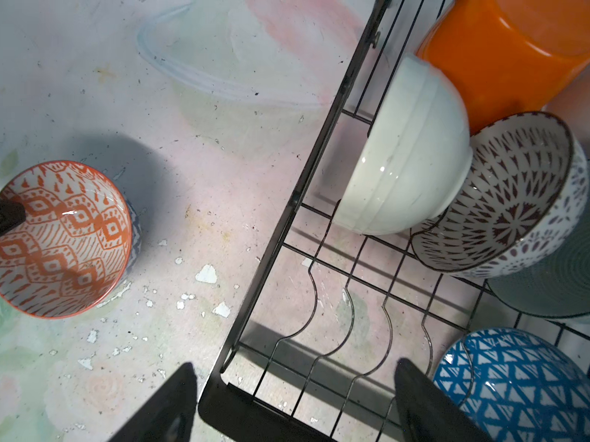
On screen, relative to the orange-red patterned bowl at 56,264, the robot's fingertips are lower.
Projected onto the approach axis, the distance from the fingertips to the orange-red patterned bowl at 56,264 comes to 12.3 cm.
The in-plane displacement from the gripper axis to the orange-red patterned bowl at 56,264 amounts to 21.3 cm to the left and 3.9 cm down.
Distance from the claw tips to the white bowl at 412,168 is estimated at 11.6 cm.
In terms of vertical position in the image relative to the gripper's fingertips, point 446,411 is further down.
